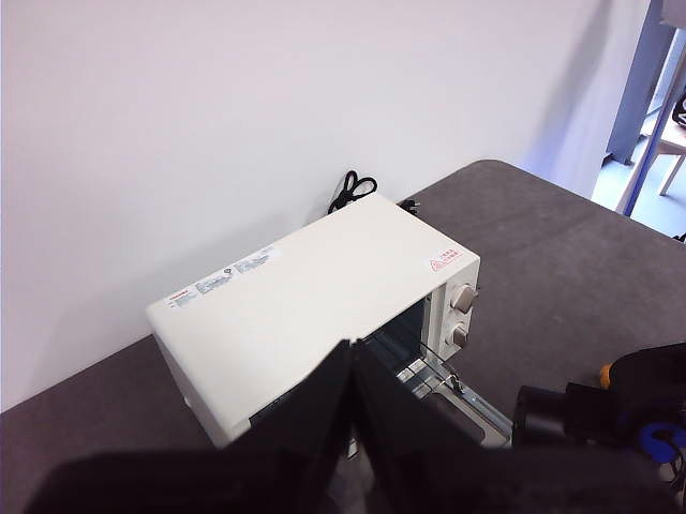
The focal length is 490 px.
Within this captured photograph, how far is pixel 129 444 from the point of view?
26.59 inches

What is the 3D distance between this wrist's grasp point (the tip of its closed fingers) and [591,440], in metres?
0.327

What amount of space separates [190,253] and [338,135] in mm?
329

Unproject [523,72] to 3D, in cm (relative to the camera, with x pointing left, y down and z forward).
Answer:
(-40.1, -43.2, 113.9)

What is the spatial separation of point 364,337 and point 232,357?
5.63 inches

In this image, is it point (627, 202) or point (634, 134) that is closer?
point (627, 202)

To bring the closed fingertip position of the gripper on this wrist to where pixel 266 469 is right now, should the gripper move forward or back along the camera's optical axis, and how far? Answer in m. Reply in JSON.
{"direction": "back", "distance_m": 0.069}

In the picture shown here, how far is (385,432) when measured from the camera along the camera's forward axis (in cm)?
8.3

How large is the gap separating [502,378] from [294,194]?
466mm

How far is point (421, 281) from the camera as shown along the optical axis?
0.588m

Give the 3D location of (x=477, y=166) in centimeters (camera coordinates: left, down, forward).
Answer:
(-30.6, -22.1, 118.1)

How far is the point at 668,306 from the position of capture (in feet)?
2.643

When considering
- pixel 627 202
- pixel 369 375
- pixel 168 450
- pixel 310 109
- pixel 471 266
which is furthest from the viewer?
pixel 627 202

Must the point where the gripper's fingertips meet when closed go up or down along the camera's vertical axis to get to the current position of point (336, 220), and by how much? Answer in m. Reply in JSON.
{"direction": "up", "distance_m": 0.083}

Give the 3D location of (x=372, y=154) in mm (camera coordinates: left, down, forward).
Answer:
(-42, -202, 955)

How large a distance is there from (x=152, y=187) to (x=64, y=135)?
133 millimetres

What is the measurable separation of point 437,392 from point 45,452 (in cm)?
54.6

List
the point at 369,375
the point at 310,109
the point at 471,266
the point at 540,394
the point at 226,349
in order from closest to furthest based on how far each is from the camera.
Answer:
the point at 369,375 → the point at 540,394 → the point at 226,349 → the point at 471,266 → the point at 310,109

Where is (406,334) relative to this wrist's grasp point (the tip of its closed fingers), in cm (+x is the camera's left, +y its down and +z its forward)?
(-8.0, 8.2, 58.2)

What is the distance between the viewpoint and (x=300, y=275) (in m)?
0.607

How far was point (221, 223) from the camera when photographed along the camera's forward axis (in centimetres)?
80.8

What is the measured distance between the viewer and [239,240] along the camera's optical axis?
852mm

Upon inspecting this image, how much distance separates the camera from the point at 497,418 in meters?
0.626

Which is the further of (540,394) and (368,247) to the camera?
(368,247)

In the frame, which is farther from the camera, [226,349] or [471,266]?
[471,266]

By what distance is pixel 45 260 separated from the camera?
65.7 cm

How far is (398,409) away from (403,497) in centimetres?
2.3
